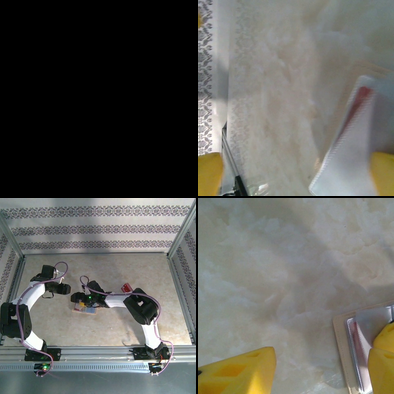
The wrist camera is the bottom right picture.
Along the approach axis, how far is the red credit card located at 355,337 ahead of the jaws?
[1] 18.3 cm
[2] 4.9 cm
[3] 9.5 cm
[3] 9.5 cm
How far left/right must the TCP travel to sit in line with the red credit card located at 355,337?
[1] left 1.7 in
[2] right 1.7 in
[2] right 1.7 in
